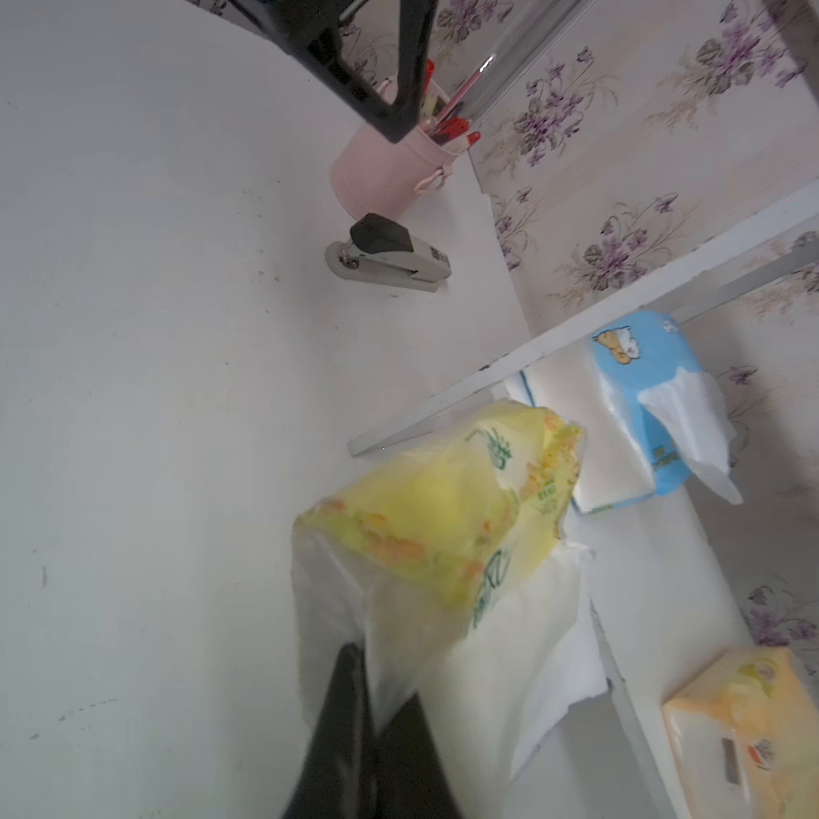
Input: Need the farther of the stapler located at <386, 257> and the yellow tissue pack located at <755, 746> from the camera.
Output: That's the stapler.
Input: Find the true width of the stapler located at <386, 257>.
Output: About 6.6 centimetres, judging by the image.
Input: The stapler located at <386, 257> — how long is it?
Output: It's 13.1 centimetres long.
